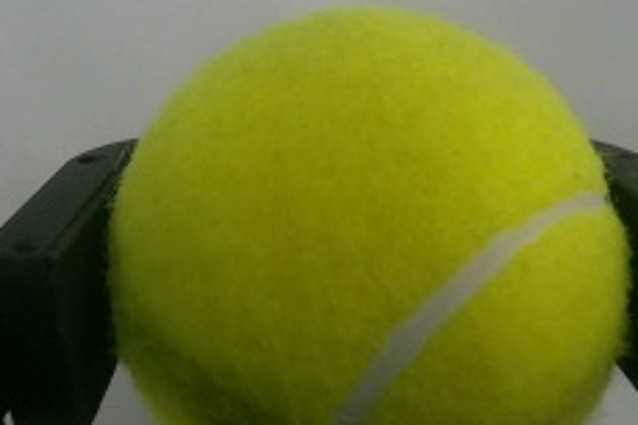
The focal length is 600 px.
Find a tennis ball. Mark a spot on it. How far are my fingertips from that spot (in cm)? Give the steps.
Where the fingertips would meet: at (354, 237), depth ≈ 11.2 cm
Tennis ball: at (367, 251), depth ≈ 6.4 cm
Ahead = object depth - fingertip depth = 6.4 - 11.2 = -4.8 cm
Right of the fingertips ≈ -0.2 cm
Down from the fingertips ≈ -0.2 cm
Total distance = √(ahead² + right² + down²) = √((-4.8)² + (-0.2)² + (-0.2)²) = 4.8 cm
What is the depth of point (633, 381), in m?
0.087
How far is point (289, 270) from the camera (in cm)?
6.5
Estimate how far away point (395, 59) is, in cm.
7.3
